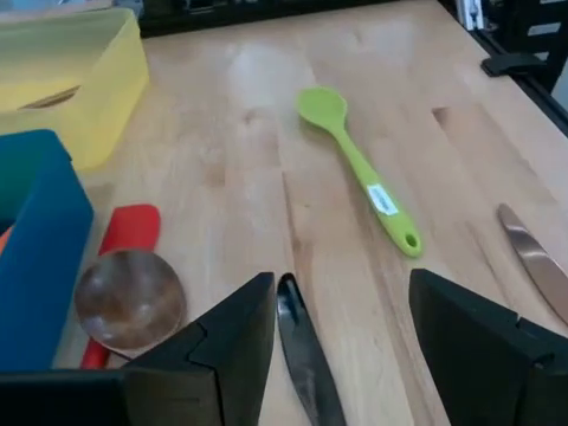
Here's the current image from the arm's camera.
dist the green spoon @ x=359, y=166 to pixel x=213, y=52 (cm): 27.9
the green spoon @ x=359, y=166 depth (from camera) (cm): 28.5
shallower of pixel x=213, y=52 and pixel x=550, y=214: pixel x=550, y=214
